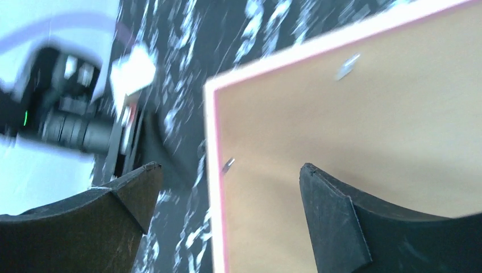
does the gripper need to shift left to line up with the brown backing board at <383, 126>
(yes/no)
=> no
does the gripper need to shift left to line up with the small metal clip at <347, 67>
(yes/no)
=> no
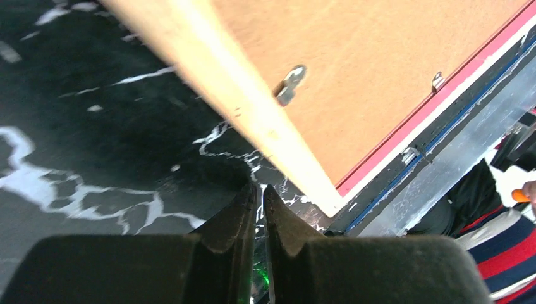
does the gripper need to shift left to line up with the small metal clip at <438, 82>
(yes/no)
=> no
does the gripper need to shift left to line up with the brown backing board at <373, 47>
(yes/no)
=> no
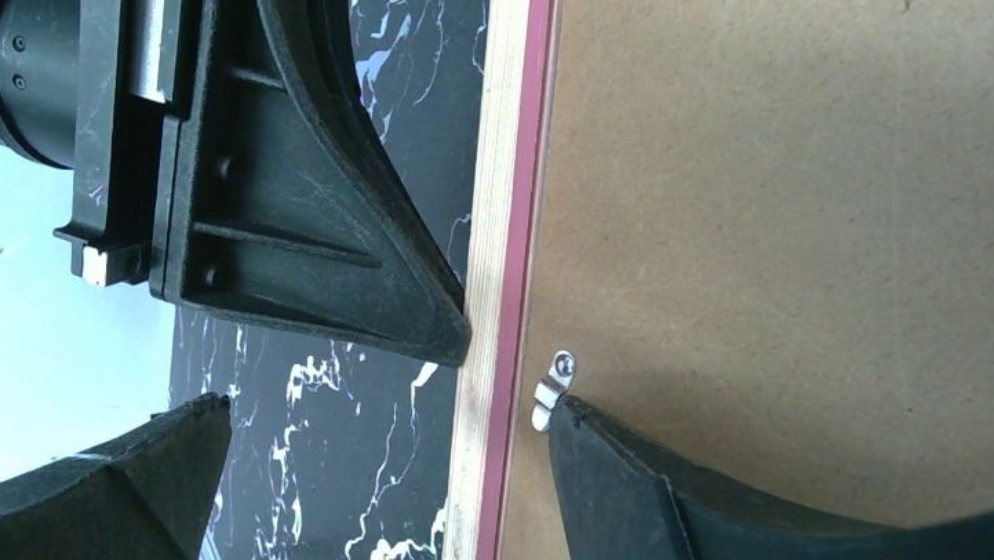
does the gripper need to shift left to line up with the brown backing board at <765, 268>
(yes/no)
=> no
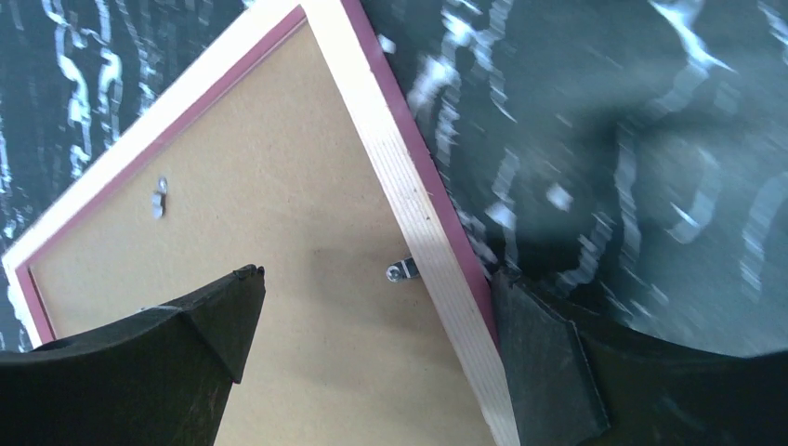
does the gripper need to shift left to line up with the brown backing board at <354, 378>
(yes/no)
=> yes
